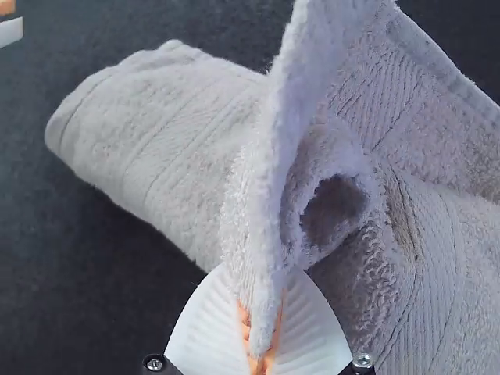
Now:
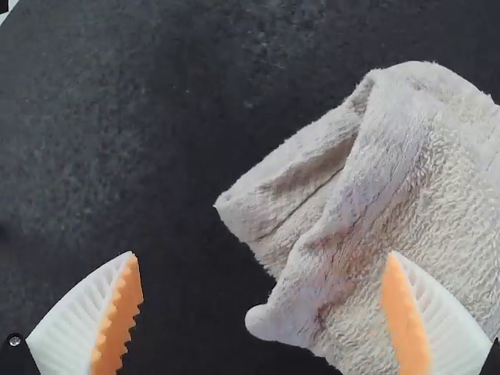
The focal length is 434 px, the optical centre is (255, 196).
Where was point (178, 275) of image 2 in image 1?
[39, 198]
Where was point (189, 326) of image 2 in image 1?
[45, 226]
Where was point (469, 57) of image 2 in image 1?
[185, 18]
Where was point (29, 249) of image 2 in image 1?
out of view
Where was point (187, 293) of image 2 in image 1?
[43, 206]
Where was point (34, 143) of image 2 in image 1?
out of view
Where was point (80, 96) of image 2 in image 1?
out of view
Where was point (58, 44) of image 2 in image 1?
out of view
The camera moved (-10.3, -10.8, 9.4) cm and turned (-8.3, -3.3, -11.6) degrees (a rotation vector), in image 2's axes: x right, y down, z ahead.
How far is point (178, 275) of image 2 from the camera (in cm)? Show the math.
In image 1: (39, 198)
Lens distortion: too large to triangulate
Estimated depth ≈ 19.5 cm
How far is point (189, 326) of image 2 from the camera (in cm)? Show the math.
In image 1: (45, 226)
Lens distortion: too large to triangulate
Estimated depth ≈ 18.9 cm
